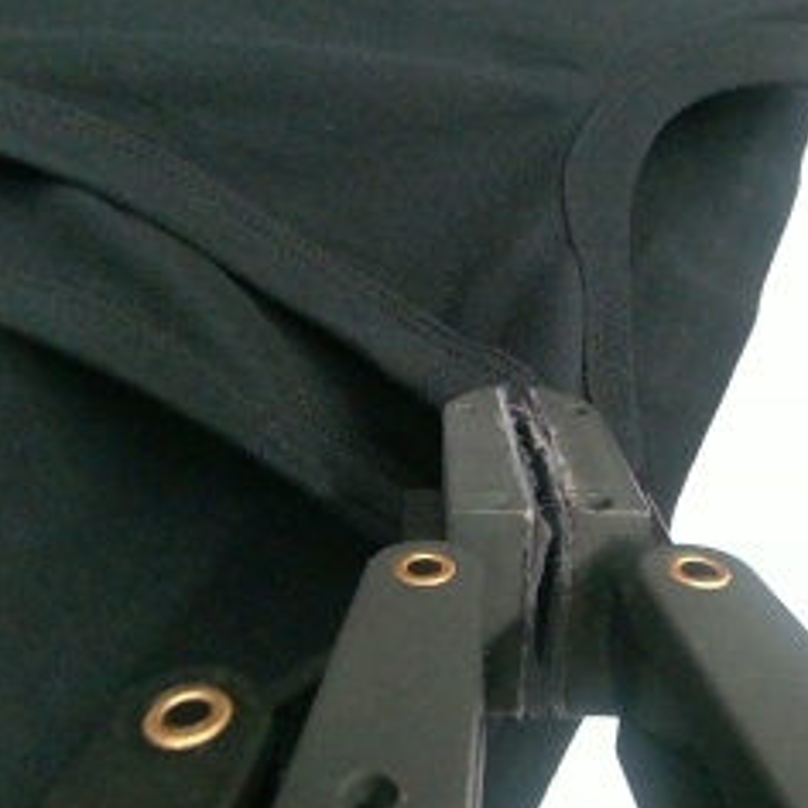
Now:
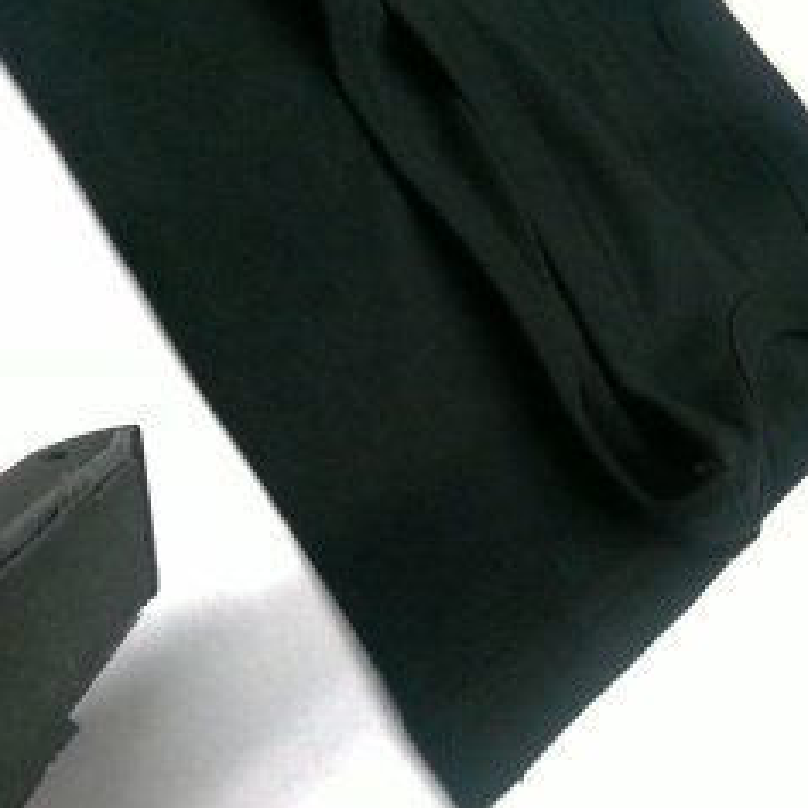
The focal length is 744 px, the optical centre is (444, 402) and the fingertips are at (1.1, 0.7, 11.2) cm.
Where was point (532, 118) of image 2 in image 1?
[178, 140]
